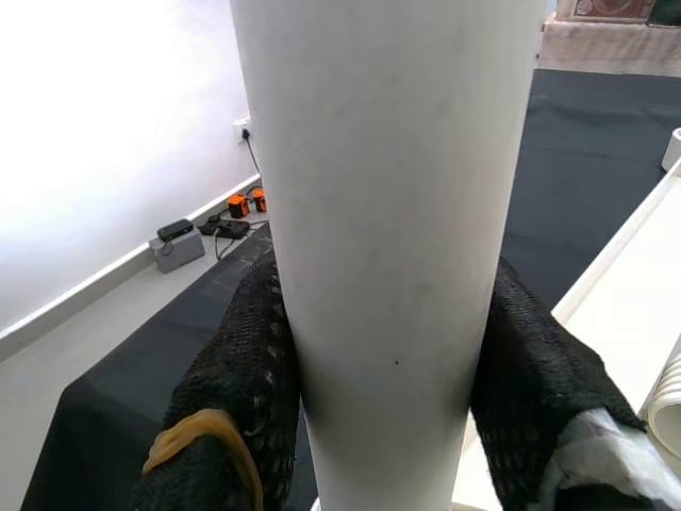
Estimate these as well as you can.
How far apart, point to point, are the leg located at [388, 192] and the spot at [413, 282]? around 0.5in
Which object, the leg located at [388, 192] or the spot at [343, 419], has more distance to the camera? the spot at [343, 419]
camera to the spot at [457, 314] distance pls around 2.4in
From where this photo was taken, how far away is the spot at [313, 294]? around 2.4in
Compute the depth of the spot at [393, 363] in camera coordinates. around 2.5in
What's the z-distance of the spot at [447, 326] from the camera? around 2.4in
